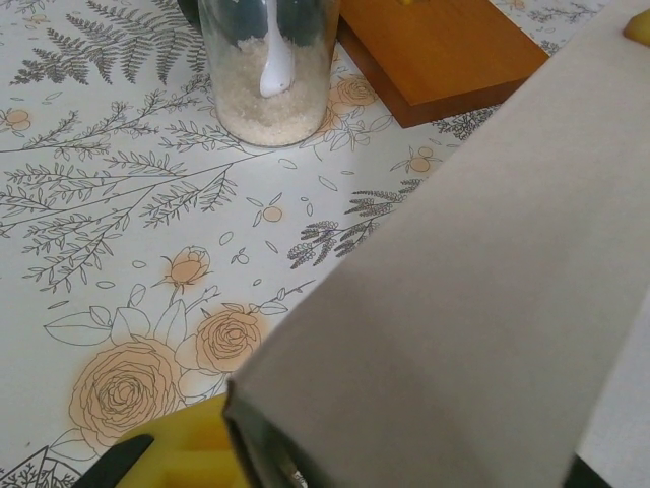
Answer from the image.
How far into the scene is the jar at (282, 119), counting from the camera?
A. 0.203 m
B. 0.138 m
Answer: A
Say whether the jar at (282, 119) is left of the gripper.
A. No
B. Yes
Answer: B
